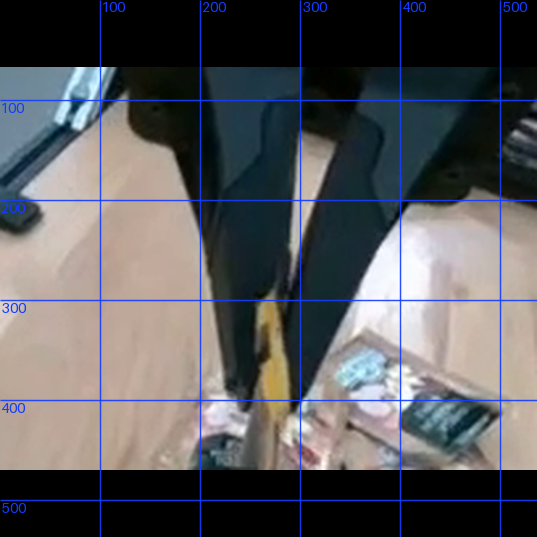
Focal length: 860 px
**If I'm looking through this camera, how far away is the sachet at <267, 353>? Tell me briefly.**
That's 13.3 centimeters.

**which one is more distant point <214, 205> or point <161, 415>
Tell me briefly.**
Point <161, 415>, by depth.

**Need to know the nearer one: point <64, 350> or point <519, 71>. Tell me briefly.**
That's point <519, 71>.

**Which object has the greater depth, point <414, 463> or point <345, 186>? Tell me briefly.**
Point <414, 463>, I'd say.

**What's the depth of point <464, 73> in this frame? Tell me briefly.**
Its depth is about 15.0 centimeters.

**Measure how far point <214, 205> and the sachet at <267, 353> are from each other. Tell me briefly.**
Estimated: 2.8 centimeters.

